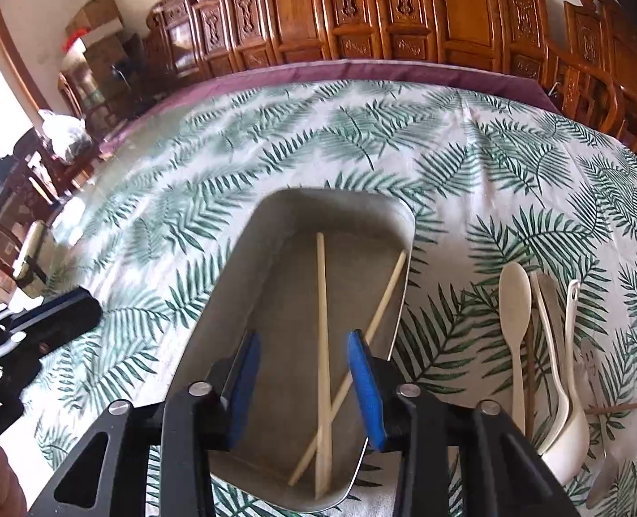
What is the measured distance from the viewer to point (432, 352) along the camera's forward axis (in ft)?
0.57

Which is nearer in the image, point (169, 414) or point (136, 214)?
point (169, 414)

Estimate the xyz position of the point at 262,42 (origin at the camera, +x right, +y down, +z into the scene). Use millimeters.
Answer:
(-238, -999, 960)

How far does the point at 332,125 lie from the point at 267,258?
0.24 m

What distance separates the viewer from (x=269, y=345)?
0.20 m

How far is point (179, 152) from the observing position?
1.415 feet

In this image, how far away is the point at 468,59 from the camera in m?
0.73

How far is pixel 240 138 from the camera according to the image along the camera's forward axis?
400 mm

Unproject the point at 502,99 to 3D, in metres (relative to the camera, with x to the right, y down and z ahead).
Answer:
(0.345, -0.298, 0.363)

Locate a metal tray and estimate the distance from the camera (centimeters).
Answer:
(341,194), 20.8 centimeters

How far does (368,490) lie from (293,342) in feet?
0.40

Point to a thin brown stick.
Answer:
[623,406]

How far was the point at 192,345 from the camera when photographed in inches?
6.18

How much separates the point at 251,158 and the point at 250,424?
32.4 centimetres

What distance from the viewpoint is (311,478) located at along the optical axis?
0.455 feet

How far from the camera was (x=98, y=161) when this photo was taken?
1.17 metres

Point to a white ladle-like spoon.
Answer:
(569, 438)

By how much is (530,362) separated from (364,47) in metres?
1.17

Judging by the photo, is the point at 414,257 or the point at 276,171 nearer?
the point at 414,257

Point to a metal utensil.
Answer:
[605,473]

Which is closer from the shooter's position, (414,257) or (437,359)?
(437,359)

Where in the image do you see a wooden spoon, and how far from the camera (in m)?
[515,299], 0.168 m
